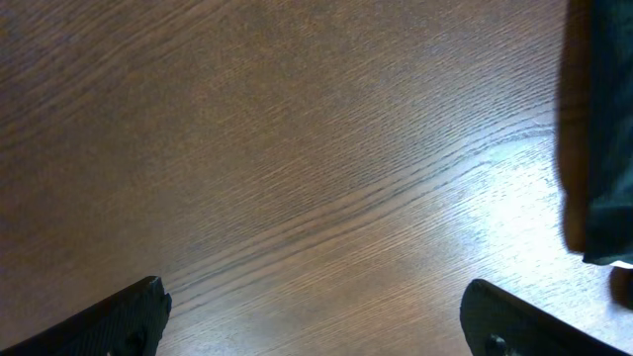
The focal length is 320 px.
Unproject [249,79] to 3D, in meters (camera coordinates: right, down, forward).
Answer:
(-0.041, -0.062, 0.205)

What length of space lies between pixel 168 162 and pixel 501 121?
0.231 meters

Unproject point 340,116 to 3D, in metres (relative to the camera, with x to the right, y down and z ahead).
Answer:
(0.018, -0.041, 0.214)

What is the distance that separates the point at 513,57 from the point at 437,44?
2.03 inches

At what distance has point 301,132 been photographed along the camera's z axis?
0.712 ft

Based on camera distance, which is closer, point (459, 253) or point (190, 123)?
point (190, 123)

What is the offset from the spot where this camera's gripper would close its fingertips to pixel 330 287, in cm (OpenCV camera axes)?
(1.4, 5.4, 16.3)

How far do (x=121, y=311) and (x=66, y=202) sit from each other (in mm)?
205

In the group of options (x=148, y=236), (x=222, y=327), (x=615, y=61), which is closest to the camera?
(x=615, y=61)

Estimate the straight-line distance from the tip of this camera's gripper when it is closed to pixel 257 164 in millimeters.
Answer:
141

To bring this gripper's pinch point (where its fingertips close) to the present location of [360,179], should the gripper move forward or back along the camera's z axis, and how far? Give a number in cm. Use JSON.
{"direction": "forward", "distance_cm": 13.4}

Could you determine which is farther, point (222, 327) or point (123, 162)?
point (222, 327)

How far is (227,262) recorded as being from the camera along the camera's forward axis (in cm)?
24.8

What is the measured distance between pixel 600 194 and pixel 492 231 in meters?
0.072

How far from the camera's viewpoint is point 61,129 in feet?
0.696

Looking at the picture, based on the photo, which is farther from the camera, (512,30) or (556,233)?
(556,233)

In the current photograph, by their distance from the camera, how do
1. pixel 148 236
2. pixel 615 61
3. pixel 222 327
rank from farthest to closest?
1. pixel 222 327
2. pixel 148 236
3. pixel 615 61

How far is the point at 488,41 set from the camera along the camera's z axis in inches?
7.94

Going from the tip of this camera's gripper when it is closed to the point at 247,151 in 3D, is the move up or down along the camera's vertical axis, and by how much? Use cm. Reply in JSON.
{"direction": "up", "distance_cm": 5.2}

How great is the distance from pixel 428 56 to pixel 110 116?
0.692 ft

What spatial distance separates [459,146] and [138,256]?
0.250 metres

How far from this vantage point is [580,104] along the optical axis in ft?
0.709

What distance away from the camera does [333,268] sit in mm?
252

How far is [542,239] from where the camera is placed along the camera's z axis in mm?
250

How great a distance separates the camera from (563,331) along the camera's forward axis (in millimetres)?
62

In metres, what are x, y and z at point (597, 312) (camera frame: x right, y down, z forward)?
(0.246, 0.118, 0.275)

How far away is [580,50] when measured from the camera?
0.205 m
